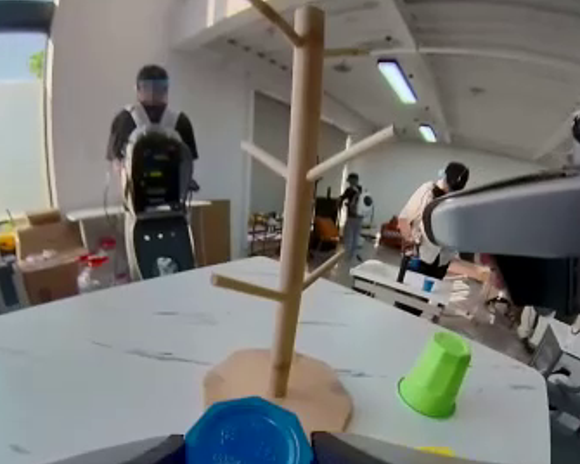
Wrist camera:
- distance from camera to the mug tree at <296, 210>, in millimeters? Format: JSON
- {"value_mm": 198}
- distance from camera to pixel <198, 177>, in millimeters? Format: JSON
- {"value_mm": 3023}
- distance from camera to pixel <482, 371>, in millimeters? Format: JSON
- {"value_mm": 322}
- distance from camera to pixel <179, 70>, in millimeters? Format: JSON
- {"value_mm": 2563}
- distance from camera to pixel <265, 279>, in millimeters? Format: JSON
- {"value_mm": 583}
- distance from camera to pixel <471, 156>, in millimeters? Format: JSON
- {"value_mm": 4977}
